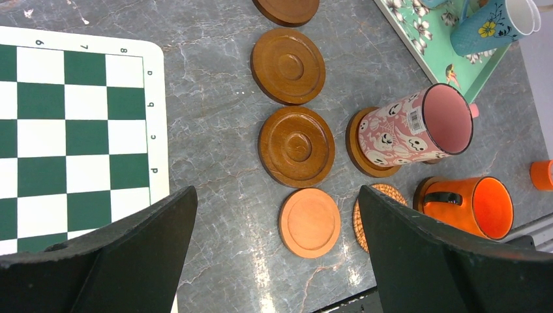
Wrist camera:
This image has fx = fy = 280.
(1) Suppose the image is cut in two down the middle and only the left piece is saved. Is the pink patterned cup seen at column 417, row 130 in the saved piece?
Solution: no
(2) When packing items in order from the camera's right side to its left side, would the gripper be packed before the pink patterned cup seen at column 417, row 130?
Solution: no
